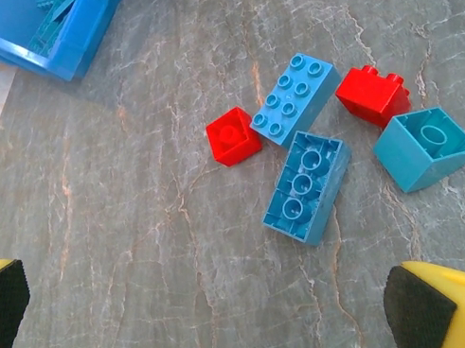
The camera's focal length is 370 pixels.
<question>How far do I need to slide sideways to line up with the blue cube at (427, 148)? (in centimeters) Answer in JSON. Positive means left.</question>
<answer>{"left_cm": -11}</answer>
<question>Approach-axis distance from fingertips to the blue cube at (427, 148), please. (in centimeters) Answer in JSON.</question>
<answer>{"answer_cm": 10}</answer>
